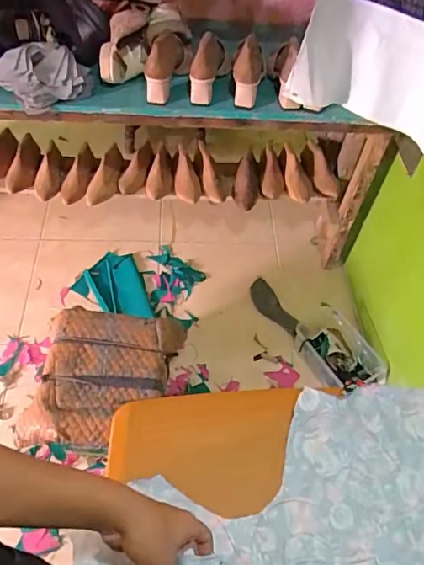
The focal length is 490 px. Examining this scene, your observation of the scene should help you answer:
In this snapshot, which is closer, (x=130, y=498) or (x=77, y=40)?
(x=130, y=498)

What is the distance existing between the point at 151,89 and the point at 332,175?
74.0 centimetres

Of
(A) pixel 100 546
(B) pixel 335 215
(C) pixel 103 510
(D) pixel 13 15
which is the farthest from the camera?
(B) pixel 335 215

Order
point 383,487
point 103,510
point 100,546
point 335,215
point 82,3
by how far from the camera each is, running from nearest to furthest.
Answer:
point 103,510
point 100,546
point 383,487
point 82,3
point 335,215

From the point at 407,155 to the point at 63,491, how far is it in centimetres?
116.2

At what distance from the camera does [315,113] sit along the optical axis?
3.813ft

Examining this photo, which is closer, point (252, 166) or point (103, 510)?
point (103, 510)

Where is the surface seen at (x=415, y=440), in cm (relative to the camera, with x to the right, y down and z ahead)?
(24.5, 19.1, 59.7)

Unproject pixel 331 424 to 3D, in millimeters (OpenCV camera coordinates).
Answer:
(143, 171, 594)

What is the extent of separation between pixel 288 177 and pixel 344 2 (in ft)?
1.855

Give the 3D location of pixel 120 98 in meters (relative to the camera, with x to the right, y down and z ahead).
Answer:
(-0.214, -0.429, 1.155)

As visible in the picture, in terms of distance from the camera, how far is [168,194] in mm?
1507

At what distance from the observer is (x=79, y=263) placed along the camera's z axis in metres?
1.642

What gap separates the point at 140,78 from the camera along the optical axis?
116.9 centimetres

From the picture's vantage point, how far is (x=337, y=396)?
2.028 feet

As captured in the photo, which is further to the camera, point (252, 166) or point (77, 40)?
point (252, 166)

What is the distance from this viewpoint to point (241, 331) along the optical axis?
1500 mm

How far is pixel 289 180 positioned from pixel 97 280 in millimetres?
701

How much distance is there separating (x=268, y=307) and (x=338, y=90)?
0.651m

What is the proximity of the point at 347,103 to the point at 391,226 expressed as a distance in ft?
1.362

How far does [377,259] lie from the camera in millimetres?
1558

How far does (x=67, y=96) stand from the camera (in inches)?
44.05

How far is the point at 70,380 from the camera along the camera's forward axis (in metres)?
1.094
